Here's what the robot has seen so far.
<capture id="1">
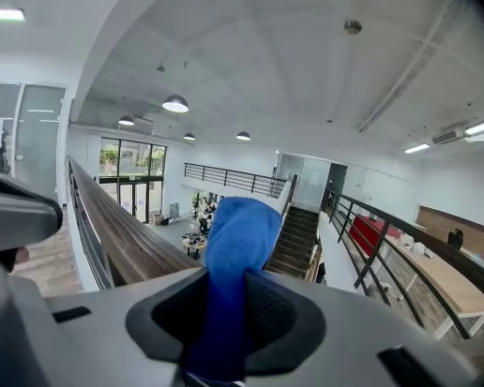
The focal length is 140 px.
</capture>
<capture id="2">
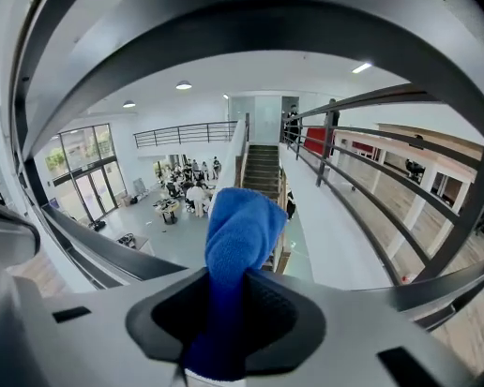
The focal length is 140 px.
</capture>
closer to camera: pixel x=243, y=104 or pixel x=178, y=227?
Pixel x=178, y=227, by the look of it.
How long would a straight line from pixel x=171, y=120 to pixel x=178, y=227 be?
Close to 17.2 ft.
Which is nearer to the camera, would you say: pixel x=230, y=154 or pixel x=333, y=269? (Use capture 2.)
Pixel x=333, y=269, it seems.
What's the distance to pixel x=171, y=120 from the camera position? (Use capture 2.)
Estimated at 20.0 ft.
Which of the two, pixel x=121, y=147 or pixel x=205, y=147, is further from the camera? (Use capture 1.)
It would be pixel x=205, y=147.
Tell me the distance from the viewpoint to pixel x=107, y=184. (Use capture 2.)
That's 17.6 ft.
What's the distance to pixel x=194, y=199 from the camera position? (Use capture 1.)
It's roughly 32.2 ft from the lens.
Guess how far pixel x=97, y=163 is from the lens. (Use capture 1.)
Somewhere near 13.4 ft.
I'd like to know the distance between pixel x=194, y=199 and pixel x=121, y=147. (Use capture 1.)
Around 19.1 ft, point to point.
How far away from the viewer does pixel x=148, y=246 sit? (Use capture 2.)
Estimated at 11.5 ft.
